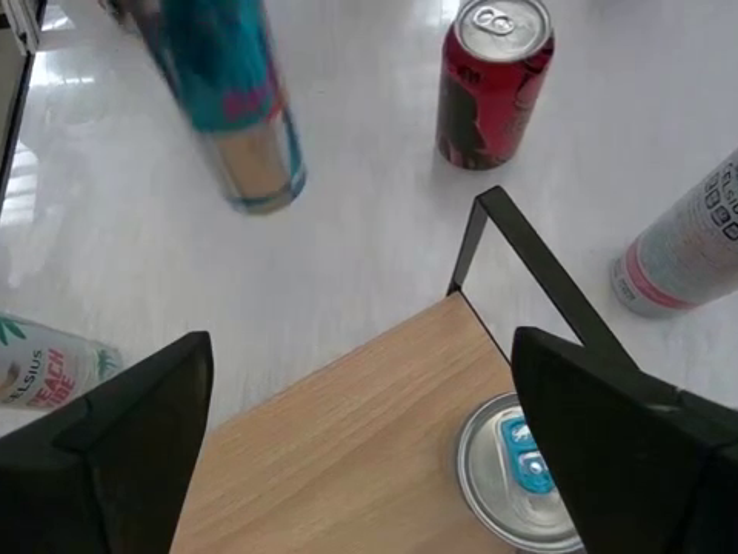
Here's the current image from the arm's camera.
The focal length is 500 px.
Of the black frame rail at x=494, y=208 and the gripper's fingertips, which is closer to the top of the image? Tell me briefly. The black frame rail at x=494, y=208 is nearer the top of the image than the gripper's fingertips.
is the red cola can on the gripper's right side Yes
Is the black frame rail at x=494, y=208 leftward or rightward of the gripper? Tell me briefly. That's right.
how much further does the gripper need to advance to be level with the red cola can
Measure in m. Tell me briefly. 0.212 metres more.
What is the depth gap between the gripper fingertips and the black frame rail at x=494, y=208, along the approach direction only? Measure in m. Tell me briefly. 0.100 metres from the fingertips.
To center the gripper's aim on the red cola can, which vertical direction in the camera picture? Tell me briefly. Needs to go up.
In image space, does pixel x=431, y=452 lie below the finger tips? Yes.
